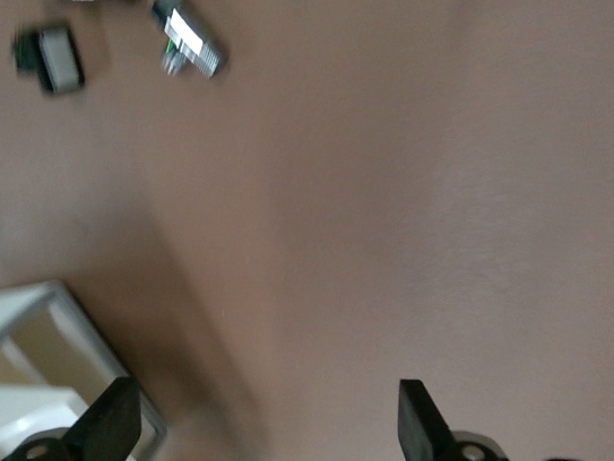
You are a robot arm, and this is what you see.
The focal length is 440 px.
Q1. camera distance: pixel column 532, row 58 less than pixel column 198, row 223? Reply YES or NO.
A1. YES

Q2. distance camera pixel column 522, row 298
Tell me briefly.
A2. The depth of pixel column 522, row 298 is 32.3cm.

Q3. From this vantage point, how far off is pixel column 29, row 133? Tell me briefly.
A3. The z-distance from the camera to pixel column 29, row 133 is 42.2cm.

Q4. Give me the depth of pixel column 173, row 279. Tell me briefly.
A4. The camera sees pixel column 173, row 279 at a depth of 45.5cm.

